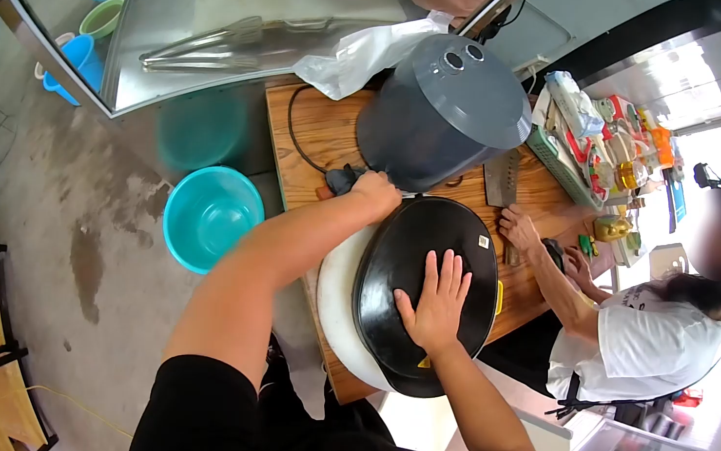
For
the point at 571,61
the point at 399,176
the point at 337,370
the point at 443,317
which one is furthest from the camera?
the point at 571,61

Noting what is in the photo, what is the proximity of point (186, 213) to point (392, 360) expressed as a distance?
91.8 centimetres

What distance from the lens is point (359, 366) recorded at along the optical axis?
1.712ft

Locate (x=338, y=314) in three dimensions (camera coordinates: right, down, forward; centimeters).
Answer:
(-4.0, 15.8, 51.9)

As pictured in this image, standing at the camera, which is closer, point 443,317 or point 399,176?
point 443,317

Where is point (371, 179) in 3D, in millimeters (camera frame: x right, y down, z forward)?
(18, -76, 491)

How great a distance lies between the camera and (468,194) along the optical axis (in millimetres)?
710

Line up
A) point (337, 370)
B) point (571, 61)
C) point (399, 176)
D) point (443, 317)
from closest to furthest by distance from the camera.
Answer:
point (443, 317) → point (337, 370) → point (399, 176) → point (571, 61)

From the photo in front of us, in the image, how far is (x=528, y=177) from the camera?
77.8 cm

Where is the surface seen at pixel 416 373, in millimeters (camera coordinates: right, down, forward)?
(97, 251, 462)

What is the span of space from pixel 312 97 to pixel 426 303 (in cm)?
47.6

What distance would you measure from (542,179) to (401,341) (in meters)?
0.71

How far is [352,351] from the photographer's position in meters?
0.52

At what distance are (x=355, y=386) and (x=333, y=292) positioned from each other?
206mm

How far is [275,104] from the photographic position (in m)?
0.58

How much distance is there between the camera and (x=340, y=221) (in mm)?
395

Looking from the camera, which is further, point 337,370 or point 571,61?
point 571,61

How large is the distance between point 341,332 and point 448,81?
46.0 cm

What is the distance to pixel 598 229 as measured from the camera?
82.7cm

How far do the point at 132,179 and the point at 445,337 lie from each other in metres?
1.39

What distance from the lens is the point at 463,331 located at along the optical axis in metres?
0.56

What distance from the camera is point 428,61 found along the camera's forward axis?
0.39 meters
